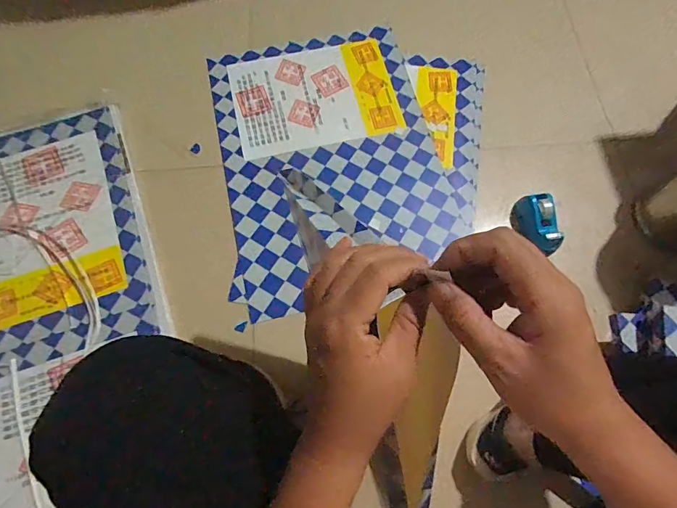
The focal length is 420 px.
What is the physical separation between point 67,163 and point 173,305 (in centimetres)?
39.4

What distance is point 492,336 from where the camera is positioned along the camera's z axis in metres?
0.239

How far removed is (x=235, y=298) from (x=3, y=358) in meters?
0.415

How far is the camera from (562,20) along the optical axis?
1068 mm

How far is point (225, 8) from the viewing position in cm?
104.2

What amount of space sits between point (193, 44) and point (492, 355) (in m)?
1.119

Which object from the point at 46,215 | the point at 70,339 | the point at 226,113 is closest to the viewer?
the point at 70,339

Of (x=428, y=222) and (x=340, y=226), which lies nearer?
(x=340, y=226)

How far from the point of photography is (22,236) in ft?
2.688

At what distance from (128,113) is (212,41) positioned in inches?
11.99

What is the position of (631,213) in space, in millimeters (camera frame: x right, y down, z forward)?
(613, -84, 885)

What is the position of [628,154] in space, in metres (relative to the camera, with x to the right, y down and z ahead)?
(0.634, -0.218, 0.925)

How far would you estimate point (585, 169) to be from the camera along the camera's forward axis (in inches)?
35.15

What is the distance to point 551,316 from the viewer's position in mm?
231

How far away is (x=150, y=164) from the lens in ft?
2.911

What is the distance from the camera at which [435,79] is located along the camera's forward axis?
3.289 ft

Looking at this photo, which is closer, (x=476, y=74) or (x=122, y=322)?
(x=122, y=322)

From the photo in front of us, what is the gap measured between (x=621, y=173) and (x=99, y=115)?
3.704 ft

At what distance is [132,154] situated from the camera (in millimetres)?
892

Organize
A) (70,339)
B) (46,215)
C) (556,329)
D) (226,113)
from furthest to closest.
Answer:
(226,113) → (46,215) → (70,339) → (556,329)

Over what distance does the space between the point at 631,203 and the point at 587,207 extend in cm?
9.0

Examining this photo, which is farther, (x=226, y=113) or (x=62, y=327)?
(x=226, y=113)

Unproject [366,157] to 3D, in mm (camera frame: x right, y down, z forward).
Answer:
(61, -208, 918)
